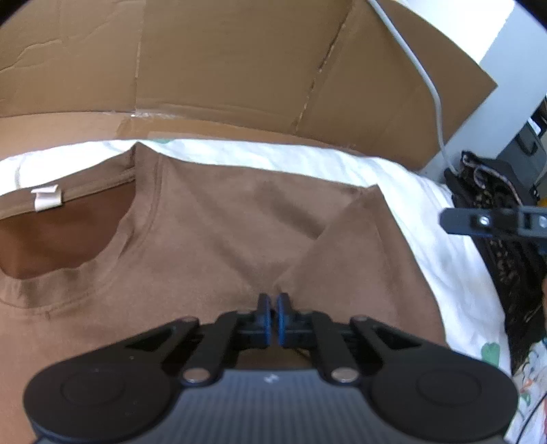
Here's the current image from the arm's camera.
The distance separating the surface at x=171, y=42 and the surface at x=189, y=69 is roughly 1.6 inches.
The picture puts the surface at x=130, y=358 at a depth of 2.4 inches.
The distance from the camera to the surface at x=171, y=42 is 7.1 inches.
